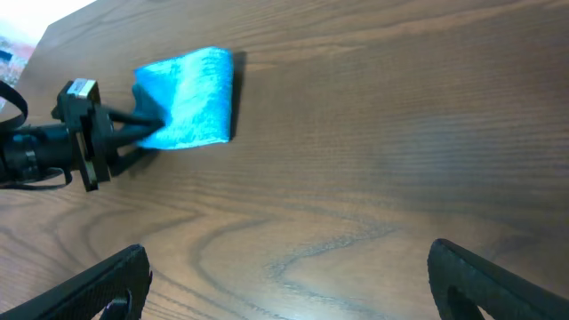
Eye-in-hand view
- the cloth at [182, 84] depth value (centimeters): 34.9
- pre-approach end effector alignment for the cloth (centimeters; use signs: + is right and up): [-12.2, 0.8]
